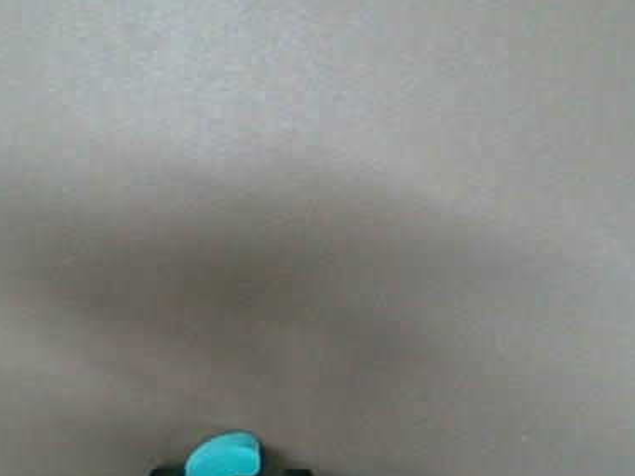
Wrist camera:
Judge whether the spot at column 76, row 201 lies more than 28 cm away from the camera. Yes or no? no
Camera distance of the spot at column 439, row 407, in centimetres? Looks like 16.5 cm.
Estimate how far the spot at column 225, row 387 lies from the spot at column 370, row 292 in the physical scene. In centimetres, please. The distance is about 4.2 cm.
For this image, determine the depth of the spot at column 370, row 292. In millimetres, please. Looks like 158 mm.
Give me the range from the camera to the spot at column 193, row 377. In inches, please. It's 6.1 in away.
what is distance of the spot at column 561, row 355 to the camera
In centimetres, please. Roughly 16.7 cm from the viewpoint.
